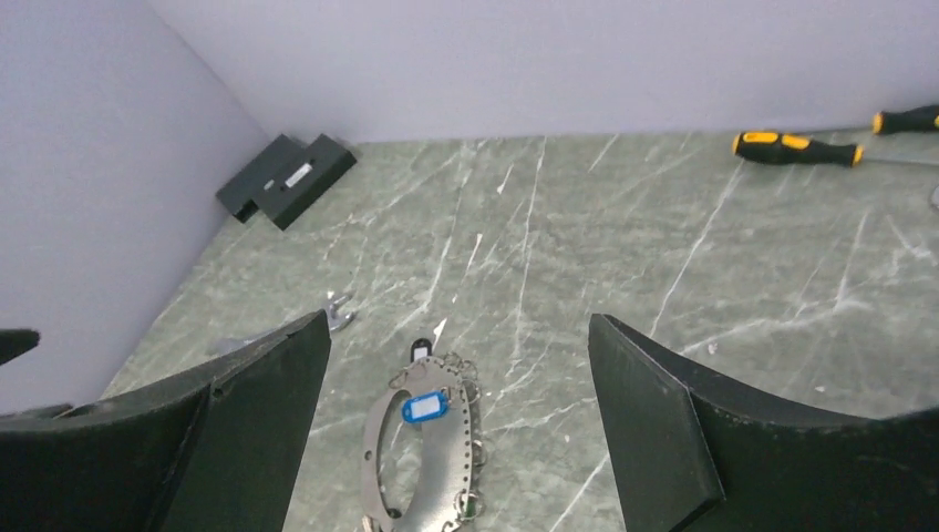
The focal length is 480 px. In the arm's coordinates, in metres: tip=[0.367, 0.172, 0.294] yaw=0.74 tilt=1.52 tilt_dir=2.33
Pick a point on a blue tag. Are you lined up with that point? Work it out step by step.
Blue tag: pixel (425, 407)
Where the gripper would land if lowered straight down: (622, 498)
Gap right in the image ≈ -0.165 m
Gap up in the image ≈ 0.089 m
Image right, in the arm's axes = (cos(yaw), sin(yaw)) = (cos(0.74), sin(0.74)) = (0.738, 0.674)
Image up, in the arm's axes = (-sin(yaw), cos(yaw)) = (-0.674, 0.738)
Move = gap right · image right + gap up · image up = -0.165 · (0.738, 0.674) + 0.089 · (-0.674, 0.738) = (-0.182, -0.046) m
Goal = tip + move = (0.367, 0.172) + (-0.182, -0.046) = (0.185, 0.126) m
Distance to move = √((-0.182)² + (-0.046)²) = 0.188 m
Lined up (within 0.02 m)? 0.188 ≥ 0.02, so no
